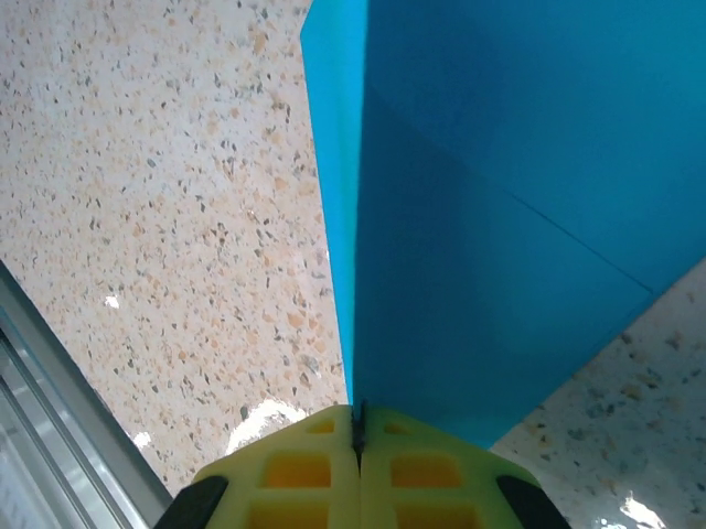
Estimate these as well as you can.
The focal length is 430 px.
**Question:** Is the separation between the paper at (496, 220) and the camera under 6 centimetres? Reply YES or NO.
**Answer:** NO

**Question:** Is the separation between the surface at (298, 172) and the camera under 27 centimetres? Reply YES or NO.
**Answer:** YES

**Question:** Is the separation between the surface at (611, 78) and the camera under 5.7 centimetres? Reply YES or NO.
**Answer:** NO

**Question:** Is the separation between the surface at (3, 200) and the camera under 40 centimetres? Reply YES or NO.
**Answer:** YES

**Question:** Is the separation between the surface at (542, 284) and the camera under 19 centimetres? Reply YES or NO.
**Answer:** YES

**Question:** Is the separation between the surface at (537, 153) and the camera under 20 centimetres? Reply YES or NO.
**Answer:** YES

